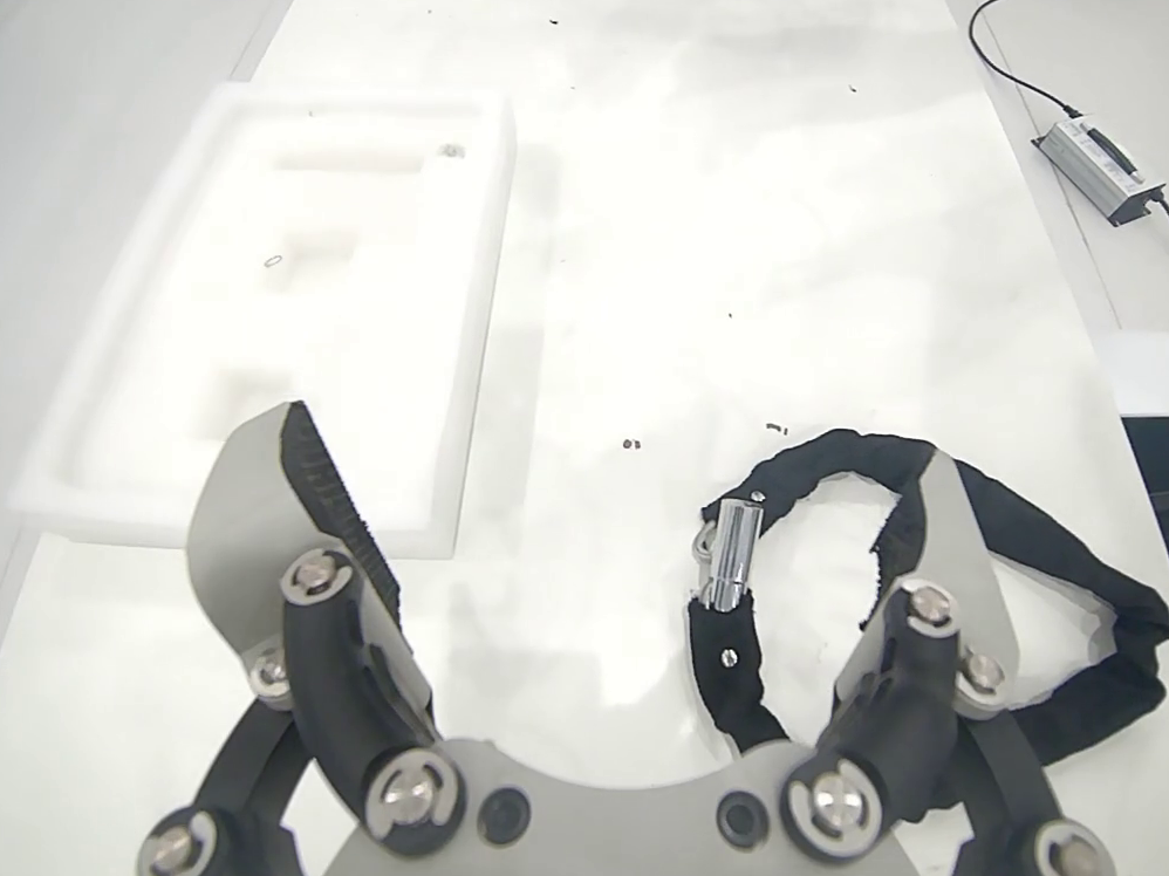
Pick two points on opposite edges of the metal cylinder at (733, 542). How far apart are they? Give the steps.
Real span ≈ 4.9 cm
Endpoints: (717, 609), (744, 500)
Span in pixels = √((744 - 717)² + (609 - 500)²) = 112 px
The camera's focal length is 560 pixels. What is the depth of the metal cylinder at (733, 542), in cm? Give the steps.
Distance = focal length × real span / span in pixels = 560 × 4.9 / 112 = 24.5 cm
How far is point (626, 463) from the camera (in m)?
0.30
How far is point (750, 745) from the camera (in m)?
0.23
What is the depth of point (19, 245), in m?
1.08
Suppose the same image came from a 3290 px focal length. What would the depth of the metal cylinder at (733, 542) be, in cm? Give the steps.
Distance = focal length × real span / span in pixels = 3290 × 4.9 / 112 = 143.9 cm
